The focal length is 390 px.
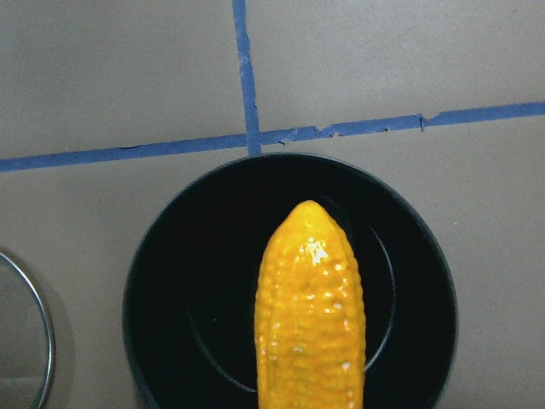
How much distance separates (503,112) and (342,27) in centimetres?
13.6

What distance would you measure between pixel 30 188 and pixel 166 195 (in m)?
0.110

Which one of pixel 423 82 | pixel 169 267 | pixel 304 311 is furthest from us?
pixel 423 82

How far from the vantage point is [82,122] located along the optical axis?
12.23 inches

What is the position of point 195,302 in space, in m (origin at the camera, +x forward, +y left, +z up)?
(0.291, 0.058, -0.074)

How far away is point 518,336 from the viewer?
284 millimetres

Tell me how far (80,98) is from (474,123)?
0.997 feet

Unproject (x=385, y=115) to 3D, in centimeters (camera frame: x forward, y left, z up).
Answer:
(29.7, -8.4, 6.6)

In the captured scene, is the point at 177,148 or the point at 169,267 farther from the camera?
the point at 177,148

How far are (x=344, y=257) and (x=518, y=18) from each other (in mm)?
243

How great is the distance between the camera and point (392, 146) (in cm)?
29.5

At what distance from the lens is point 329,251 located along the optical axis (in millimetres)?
196

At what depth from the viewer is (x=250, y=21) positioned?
1.006 ft

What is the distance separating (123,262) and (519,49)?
1.117 ft

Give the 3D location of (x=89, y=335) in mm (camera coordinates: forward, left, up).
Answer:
(301, 141, -101)

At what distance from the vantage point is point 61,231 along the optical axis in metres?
0.307

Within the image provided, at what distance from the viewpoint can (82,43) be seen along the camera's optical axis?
31.4 centimetres

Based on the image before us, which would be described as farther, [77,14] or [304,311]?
[77,14]

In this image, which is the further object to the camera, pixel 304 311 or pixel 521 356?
pixel 521 356

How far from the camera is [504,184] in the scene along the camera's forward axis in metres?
0.289

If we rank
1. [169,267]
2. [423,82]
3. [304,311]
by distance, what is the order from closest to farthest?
[304,311] < [169,267] < [423,82]

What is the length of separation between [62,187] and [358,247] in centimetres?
23.3

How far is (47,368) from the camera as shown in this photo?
0.986ft
